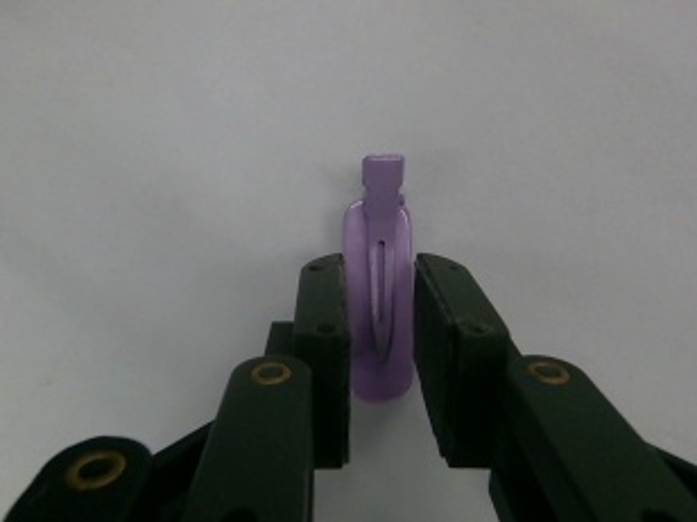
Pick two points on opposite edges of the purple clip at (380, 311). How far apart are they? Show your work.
Physical size ≈ 4.6 cm
Opposite edges: (372, 155), (386, 399)
Size in pixels = √((386 - 372)² + (399 - 155)²) = 244 px
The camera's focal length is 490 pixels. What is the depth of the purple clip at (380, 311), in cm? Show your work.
Distance = focal length × physical size / size in pixels = 490 × 4.6 / 244 = 9.2 cm
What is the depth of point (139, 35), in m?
0.12
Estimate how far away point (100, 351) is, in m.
0.12
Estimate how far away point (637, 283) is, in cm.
11.3
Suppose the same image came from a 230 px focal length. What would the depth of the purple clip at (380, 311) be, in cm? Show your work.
Distance = focal length × physical size / size in pixels = 230 × 4.6 / 244 = 4.3 cm
